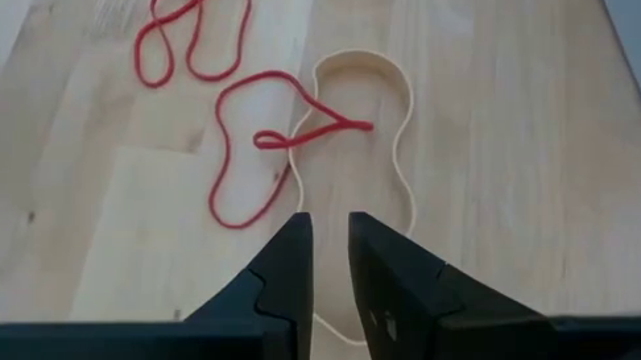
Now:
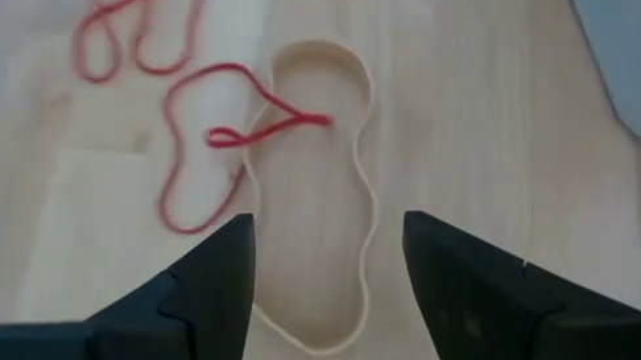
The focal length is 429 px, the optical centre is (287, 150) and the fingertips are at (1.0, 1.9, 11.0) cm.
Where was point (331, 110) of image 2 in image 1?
[372, 116]
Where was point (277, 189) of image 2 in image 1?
[319, 188]
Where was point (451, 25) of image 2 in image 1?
[489, 40]
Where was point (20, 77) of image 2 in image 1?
[85, 81]
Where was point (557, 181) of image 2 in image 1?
[592, 187]
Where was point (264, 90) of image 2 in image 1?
[309, 96]
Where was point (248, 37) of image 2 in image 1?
[294, 48]
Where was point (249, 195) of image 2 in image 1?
[293, 194]
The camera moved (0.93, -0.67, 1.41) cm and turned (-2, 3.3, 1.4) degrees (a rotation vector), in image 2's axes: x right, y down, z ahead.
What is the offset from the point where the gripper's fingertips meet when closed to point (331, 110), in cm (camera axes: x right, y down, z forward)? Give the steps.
Match in image 1: (372, 116)
Lens distortion: small
Without the rotation = (372, 116) rotated by (2, -3.3, -1.4) degrees = (346, 100)
Parallax in x = 346 - 331 = 15 px
Pixels from centre = 346 - 287 = 59 px
Depth = (focal length * move right - pixels from centre * move ahead) / parallax = (429 * 0.93 - 59 * 1.41) / 15 = (398.97 - 83.19) / 15 = 315.78 / 15 = 21.1 cm
Right of the camera = (x - centre x) * depth / focal length = (331 - 287) * 21.1 / 429 = 2.2 cm
Down from the camera = (y - centre y) * depth / focal length = (110 - 150) * 21.1 / 429 = -2.0 cm
Offset = (right, down, depth) - fingertips = (2.2, -2.0, 21.1) - (1.0, 1.9, 11.0) = (1.2, -3.9, 10.1) cm
Between the fingers? no
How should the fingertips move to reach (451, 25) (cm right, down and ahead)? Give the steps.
Match in image 1: (489, 40)
Lens distortion: small
Without the rotation = (489, 40) rotated by (2, -3.3, -1.4) degrees = (459, 22)
Parallax in x = 459 - 451 = 8 px, too small to triangulate
Depth ≈ 22.3 cm
Right of the camera = (x - centre x) * depth / focal length = (451 - 287) * 22.3 / 429 = 8.5 cm
Down from the camera = (y - centre y) * depth / focal length = (25 - 150) * 22.3 / 429 = -6.5 cm
Offset = (right, down, depth) - fingertips = (8.5, -6.5, 22.3) - (1.0, 1.9, 11.0) = (7.5, -8.4, 11.3) cm
Between the fingers? no
